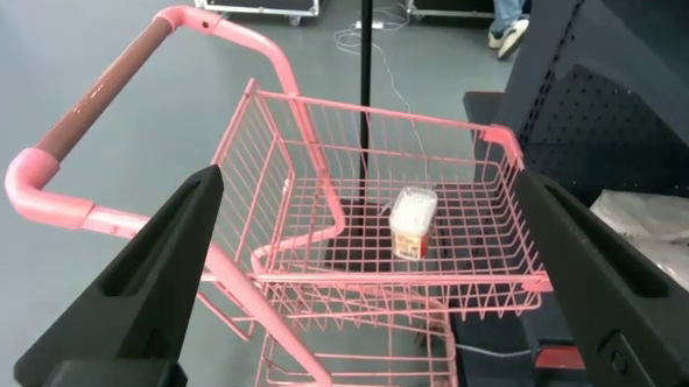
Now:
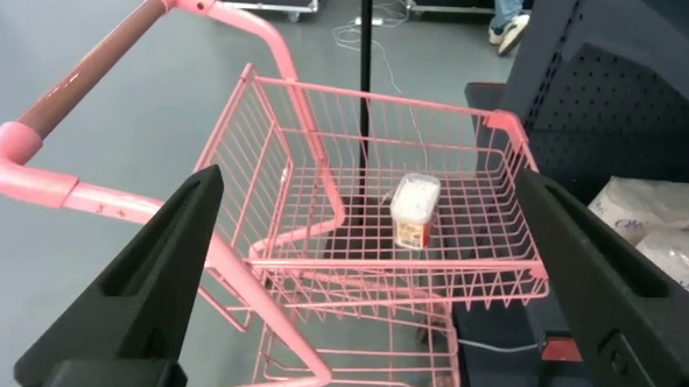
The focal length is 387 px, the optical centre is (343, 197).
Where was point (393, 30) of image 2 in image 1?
[394, 34]
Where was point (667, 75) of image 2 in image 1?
[651, 101]
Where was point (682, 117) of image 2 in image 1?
[672, 131]
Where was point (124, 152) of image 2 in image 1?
[127, 156]
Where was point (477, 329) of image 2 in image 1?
[474, 334]
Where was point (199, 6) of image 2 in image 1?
[204, 24]
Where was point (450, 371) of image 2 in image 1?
[448, 375]
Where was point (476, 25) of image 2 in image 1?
[475, 29]
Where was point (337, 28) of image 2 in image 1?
[338, 32]
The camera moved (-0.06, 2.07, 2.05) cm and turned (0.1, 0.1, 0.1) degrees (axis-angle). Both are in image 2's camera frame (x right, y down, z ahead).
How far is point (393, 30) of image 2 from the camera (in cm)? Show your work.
In image 1: (394, 34)
Lens distortion: small
Without the rotation = (394, 34) rotated by (-0.1, -0.1, -0.1) degrees = (393, 35)
Disparity in y = 35 - 30 = 5 px, too small to triangulate
Depth ≈ 230.2 cm
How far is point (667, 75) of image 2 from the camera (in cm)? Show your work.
In image 1: (651, 101)
Lens distortion: small
Without the rotation = (651, 101) rotated by (-0.1, -0.1, -0.1) degrees = (650, 101)
Disparity in y = 101 - 75 = 26 px
Pixels from centre = 101 - 197 = -96 px
Depth = (focal length × move down - pixels from centre × move ahead) / disparity = (387 × 2.07 - (-96) × 2.05) / 26 = (801.09 - (-196.8)) / 26 = 997.89 / 26 = 38.4 cm
